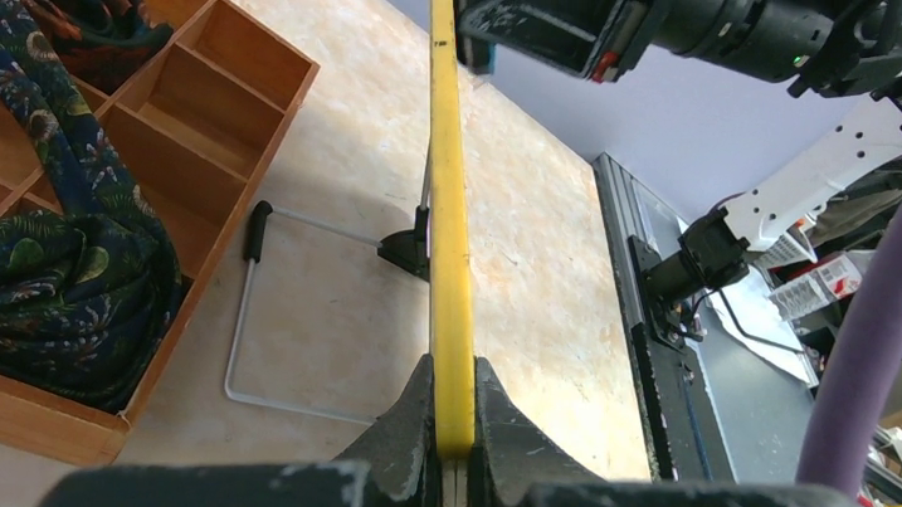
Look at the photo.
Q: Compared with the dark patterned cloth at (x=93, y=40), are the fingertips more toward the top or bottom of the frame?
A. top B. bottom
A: B. bottom
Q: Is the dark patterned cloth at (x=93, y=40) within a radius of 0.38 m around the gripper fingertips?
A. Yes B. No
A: A. Yes
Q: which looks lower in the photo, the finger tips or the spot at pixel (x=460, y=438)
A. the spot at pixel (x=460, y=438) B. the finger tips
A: A. the spot at pixel (x=460, y=438)
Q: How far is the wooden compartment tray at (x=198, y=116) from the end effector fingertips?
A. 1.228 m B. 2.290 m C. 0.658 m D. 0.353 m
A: D. 0.353 m
